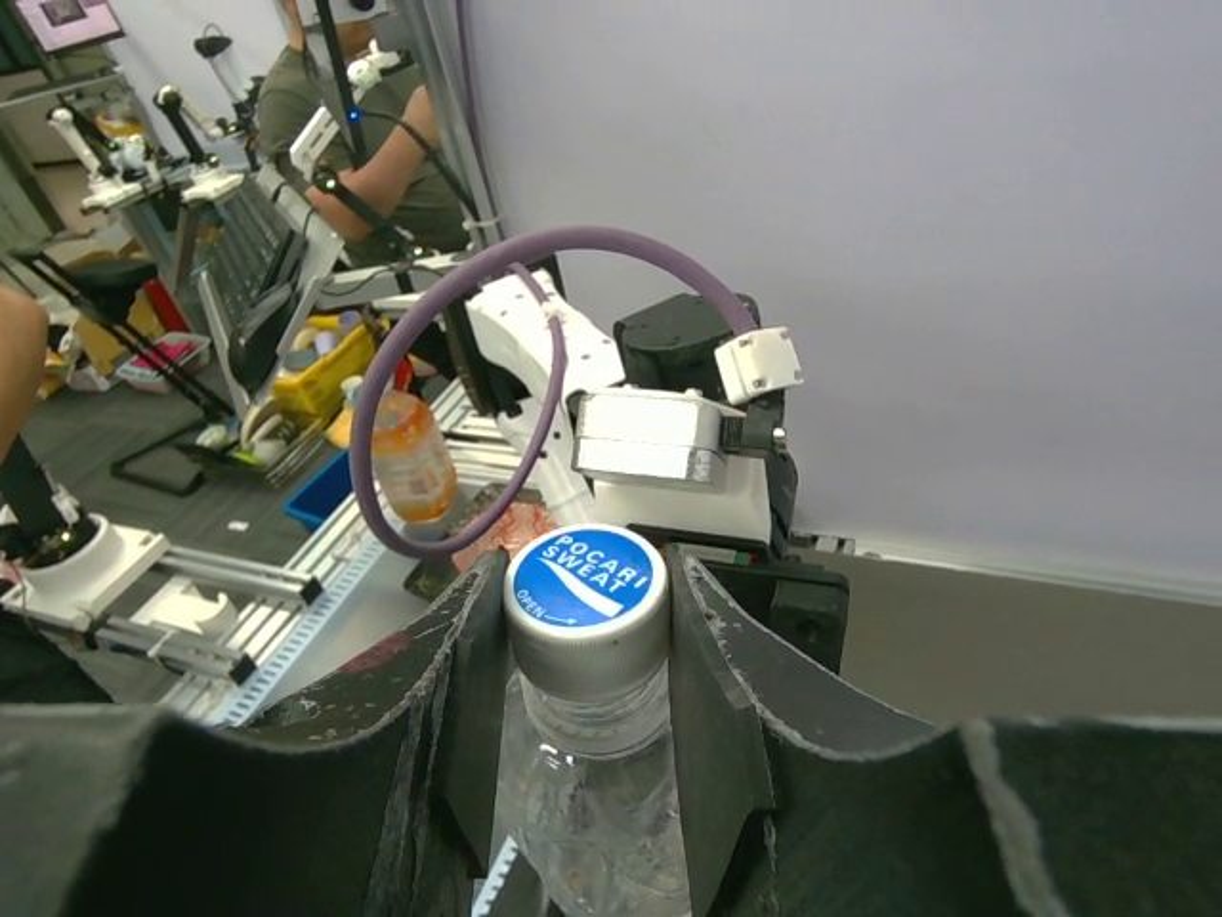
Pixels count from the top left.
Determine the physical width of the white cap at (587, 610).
The physical width of the white cap at (587, 610) comes out to 27 mm.

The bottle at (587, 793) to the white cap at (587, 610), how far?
Between the bottle at (587, 793) and the white cap at (587, 610), the distance is 56 mm.

